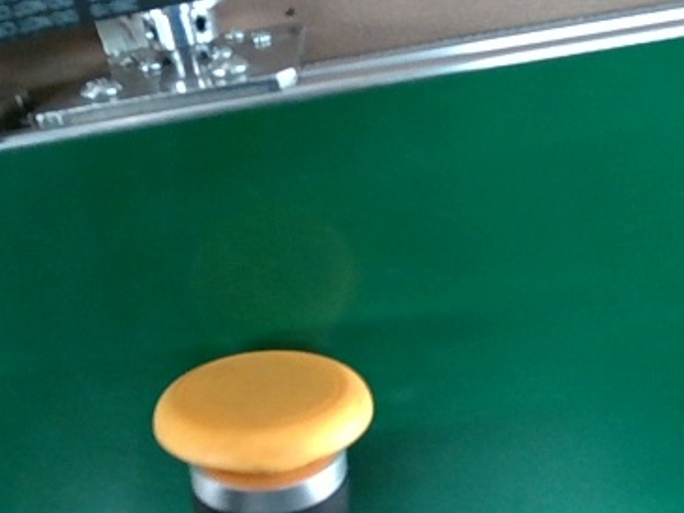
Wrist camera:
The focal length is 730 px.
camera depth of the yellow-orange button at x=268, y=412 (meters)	0.133
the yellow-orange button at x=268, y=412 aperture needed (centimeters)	4.0
